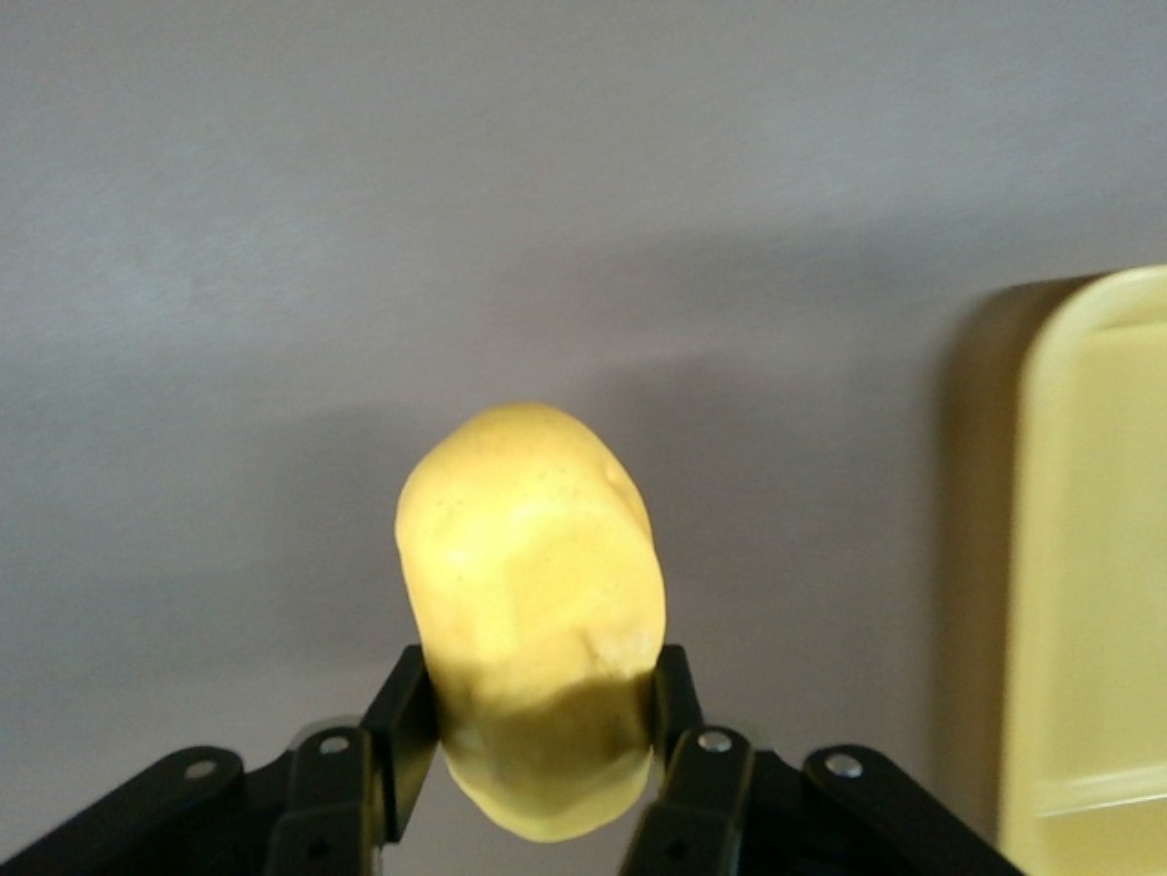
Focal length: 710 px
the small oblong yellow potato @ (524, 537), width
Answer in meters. 0.048 m or so.
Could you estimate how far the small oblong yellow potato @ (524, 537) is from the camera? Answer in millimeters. Depth: 126 mm.
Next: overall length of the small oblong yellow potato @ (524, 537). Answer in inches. Somewhere around 3.4 in.
